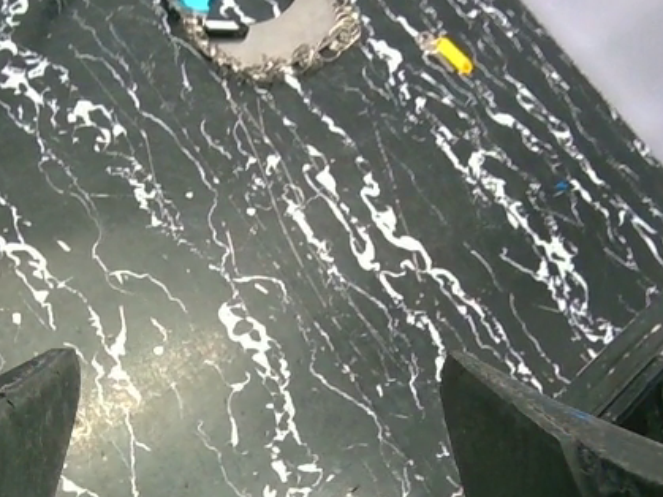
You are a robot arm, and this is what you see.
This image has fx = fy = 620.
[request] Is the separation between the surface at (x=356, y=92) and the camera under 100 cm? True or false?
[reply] true
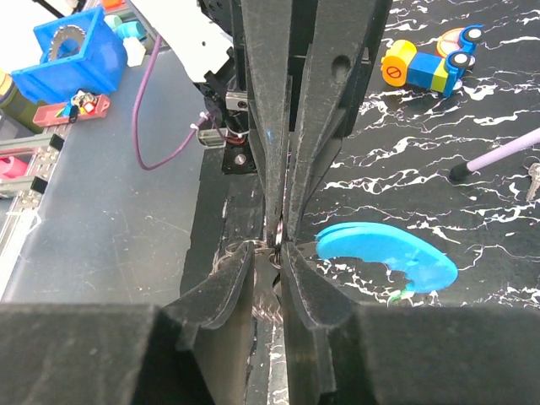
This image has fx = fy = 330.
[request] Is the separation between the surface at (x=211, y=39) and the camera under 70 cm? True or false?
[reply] true
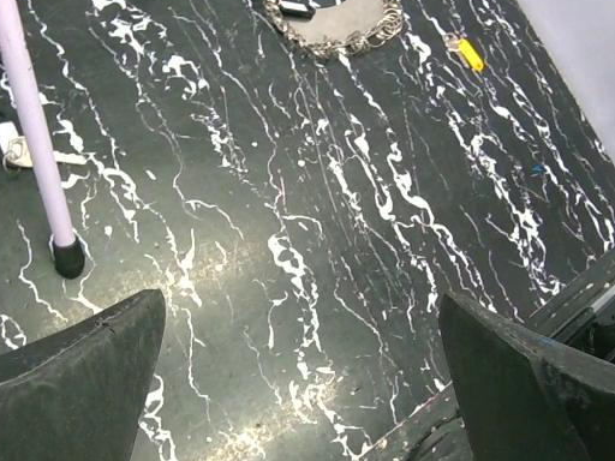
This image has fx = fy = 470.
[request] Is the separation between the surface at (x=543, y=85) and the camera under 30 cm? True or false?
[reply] false
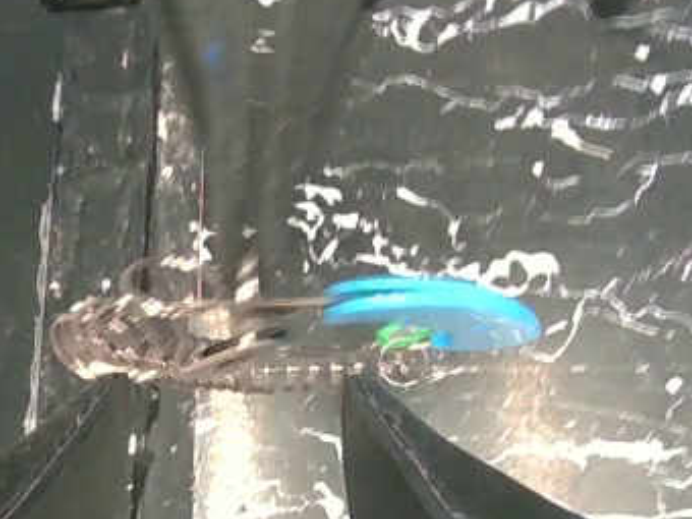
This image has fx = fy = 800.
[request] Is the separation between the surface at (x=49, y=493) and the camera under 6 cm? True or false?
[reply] false
